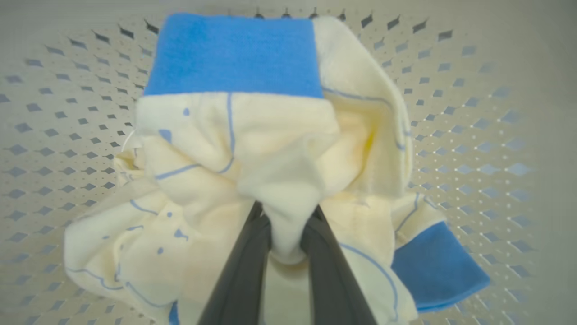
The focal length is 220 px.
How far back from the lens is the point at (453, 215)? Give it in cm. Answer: 22.9 cm from the camera.
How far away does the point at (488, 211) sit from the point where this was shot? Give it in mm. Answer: It's 233 mm away.
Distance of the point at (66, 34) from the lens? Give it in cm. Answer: Maybe 11.4 cm.
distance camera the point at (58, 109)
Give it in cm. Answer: Estimated at 14.4 cm.
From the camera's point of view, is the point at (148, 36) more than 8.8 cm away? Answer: Yes
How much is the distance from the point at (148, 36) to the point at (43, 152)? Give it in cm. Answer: It's about 10.8 cm.
